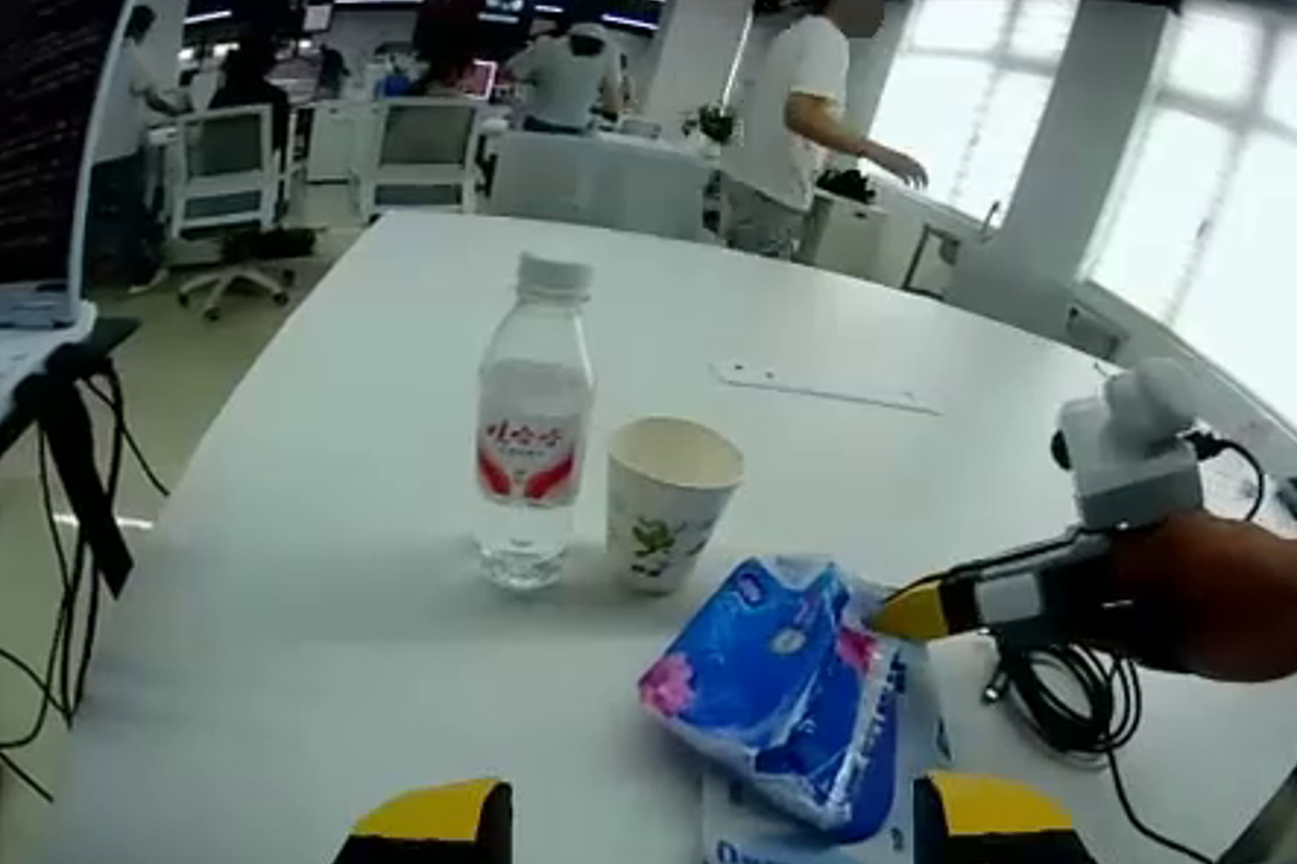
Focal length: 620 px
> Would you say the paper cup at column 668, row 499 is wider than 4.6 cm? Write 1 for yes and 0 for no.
1
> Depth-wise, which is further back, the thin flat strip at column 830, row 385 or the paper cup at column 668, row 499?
The thin flat strip sits farther back.
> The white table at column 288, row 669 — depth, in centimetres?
I'd estimate 24 cm.
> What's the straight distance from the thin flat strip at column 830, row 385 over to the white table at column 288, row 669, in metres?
Somewhere around 0.59 m.
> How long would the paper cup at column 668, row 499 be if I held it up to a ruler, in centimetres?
Around 10 cm, longest side.
